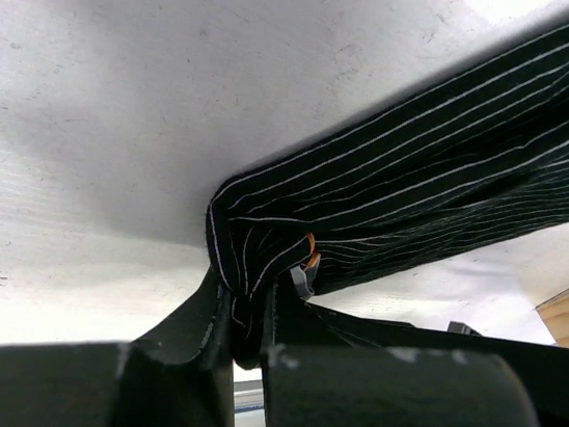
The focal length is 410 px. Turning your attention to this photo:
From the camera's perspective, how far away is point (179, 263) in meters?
0.151

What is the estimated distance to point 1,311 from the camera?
143 mm

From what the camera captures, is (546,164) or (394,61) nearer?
(394,61)

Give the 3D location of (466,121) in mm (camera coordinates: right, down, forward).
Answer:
(53, -27, 119)

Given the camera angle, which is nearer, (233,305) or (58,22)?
(58,22)

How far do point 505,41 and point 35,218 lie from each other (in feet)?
0.440

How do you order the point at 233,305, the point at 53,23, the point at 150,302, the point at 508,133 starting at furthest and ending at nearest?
the point at 150,302 > the point at 508,133 > the point at 233,305 > the point at 53,23

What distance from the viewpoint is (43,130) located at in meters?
0.089

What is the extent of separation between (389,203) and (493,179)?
33mm

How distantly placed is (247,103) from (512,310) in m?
0.380

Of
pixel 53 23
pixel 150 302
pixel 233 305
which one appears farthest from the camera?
pixel 150 302

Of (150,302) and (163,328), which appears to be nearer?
(163,328)

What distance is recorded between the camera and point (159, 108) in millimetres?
93

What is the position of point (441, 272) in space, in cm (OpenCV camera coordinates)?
(9.2, 3.5, 24.0)

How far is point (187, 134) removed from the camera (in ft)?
0.334

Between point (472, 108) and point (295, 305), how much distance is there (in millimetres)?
75

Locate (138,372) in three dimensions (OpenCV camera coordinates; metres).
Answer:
(-0.012, 0.013, 0.034)

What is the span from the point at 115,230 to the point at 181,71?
6.0 centimetres

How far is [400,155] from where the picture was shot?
0.405 feet

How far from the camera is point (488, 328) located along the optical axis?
423 mm

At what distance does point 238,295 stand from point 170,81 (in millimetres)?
54

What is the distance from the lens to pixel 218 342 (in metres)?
0.076

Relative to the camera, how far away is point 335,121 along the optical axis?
0.370 feet
